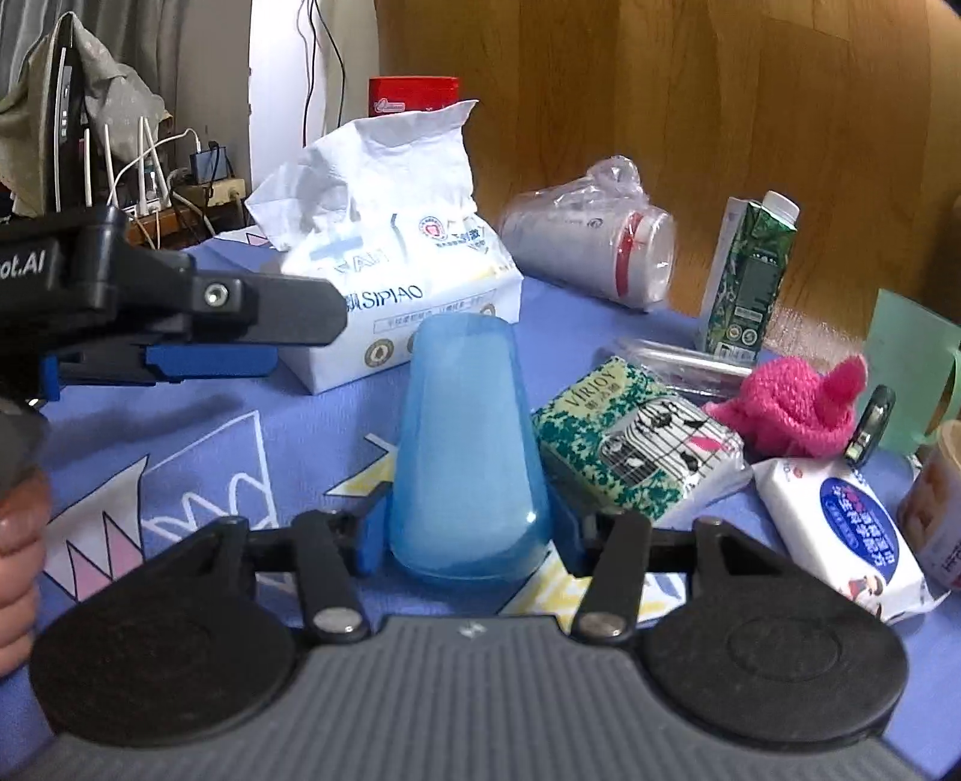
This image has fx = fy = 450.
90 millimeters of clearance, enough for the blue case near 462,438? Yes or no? yes
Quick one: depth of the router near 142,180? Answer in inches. 19.7 inches
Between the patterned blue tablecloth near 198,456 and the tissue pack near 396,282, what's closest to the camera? the patterned blue tablecloth
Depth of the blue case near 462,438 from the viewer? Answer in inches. 5.3 inches
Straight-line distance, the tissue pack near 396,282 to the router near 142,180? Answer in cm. 60.7 centimeters
